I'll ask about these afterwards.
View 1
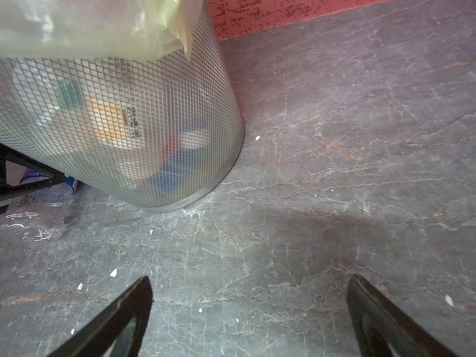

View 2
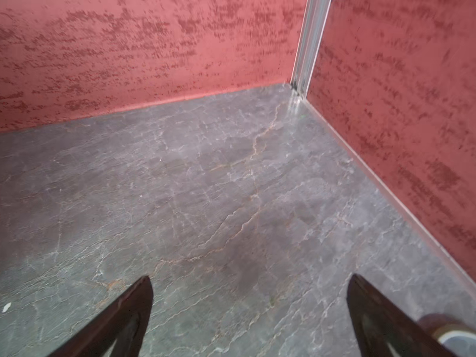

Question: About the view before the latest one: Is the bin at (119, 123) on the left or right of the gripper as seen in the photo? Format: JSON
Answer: {"answer": "left"}

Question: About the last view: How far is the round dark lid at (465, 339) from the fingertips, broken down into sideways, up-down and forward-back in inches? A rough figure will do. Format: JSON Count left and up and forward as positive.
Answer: {"left_in": -8, "up_in": -5, "forward_in": 1}

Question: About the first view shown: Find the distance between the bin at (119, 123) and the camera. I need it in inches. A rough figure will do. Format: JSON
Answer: {"answer_in": 6}

